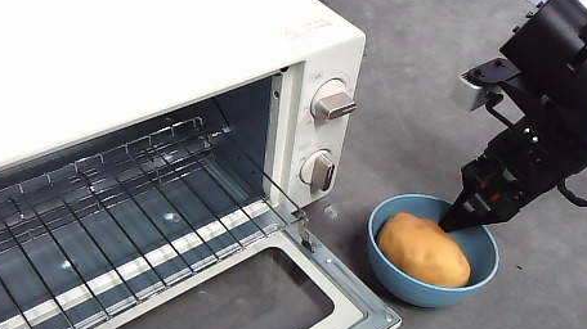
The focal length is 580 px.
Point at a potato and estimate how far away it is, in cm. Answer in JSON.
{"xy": [412, 242], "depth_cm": 53.7}
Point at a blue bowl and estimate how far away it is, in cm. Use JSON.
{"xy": [475, 239], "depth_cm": 55.6}
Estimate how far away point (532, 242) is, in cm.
61.7
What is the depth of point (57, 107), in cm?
35.8
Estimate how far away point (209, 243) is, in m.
0.515
